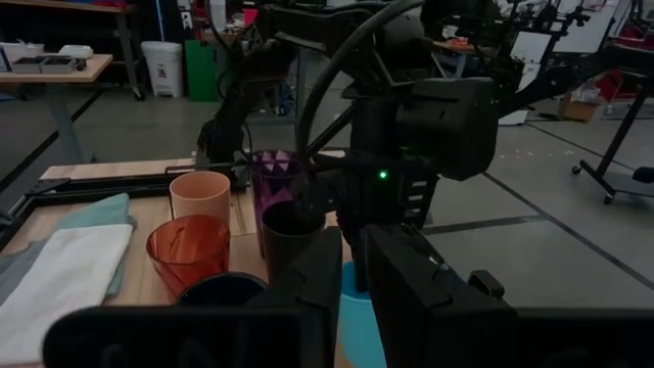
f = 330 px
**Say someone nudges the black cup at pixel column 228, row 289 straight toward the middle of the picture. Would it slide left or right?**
right

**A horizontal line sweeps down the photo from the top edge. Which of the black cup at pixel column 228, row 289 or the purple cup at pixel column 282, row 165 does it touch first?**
the purple cup

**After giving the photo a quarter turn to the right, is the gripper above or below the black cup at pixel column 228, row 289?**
below

